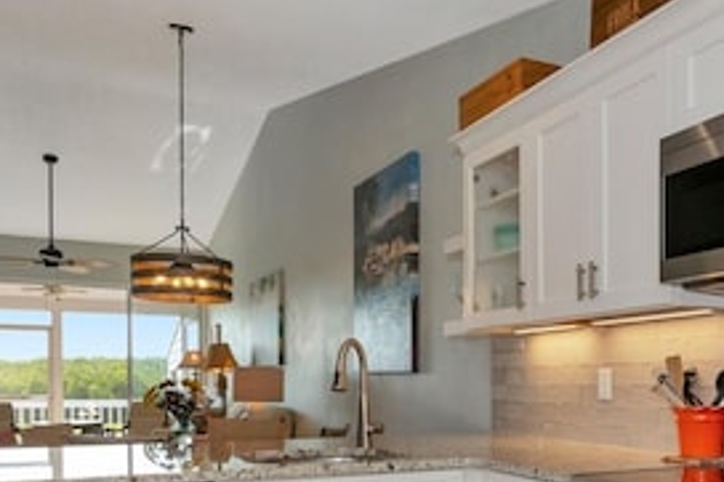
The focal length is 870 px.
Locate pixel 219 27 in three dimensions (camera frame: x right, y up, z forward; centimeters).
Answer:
(-66, 103, 454)

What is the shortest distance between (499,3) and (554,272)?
53.9 inches

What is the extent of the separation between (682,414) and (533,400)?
1.11m

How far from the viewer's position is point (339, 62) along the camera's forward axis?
4.96 meters

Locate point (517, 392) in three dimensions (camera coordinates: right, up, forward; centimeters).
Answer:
(67, -65, 362)

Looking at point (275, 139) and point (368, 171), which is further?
point (275, 139)

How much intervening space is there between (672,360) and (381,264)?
2496 millimetres

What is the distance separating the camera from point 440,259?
4.29 m

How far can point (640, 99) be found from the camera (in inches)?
98.1

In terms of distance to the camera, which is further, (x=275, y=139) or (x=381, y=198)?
(x=275, y=139)

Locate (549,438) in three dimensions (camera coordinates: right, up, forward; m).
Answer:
(0.75, -0.79, 3.34)

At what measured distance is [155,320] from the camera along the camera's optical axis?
1172cm

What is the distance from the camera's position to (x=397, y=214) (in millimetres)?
4787

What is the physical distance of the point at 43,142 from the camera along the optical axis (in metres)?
8.07

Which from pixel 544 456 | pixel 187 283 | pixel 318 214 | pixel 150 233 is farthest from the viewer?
pixel 150 233

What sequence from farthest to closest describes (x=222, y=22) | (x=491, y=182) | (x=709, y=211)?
(x=222, y=22)
(x=491, y=182)
(x=709, y=211)

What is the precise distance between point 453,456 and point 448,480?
0.09 m

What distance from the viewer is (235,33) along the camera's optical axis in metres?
4.60

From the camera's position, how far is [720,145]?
2.13 m

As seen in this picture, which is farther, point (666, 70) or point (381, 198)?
point (381, 198)

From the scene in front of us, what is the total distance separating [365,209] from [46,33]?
1859 millimetres

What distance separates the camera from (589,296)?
2.67 m

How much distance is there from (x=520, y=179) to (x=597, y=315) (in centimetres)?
67
